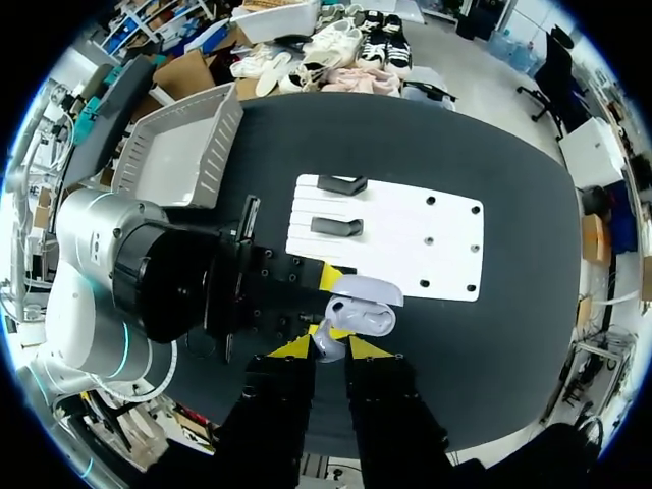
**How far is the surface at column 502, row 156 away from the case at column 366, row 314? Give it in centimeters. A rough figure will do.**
41 cm

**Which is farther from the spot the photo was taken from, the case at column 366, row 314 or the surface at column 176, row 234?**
The case at column 366, row 314

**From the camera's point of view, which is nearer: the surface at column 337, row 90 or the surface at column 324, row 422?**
The surface at column 324, row 422

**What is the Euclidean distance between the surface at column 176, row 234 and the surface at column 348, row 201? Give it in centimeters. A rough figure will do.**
24 cm

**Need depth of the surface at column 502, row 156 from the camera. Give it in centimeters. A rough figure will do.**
28 cm

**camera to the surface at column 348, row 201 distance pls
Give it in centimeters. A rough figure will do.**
30 cm

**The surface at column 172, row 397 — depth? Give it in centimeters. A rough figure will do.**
33 cm

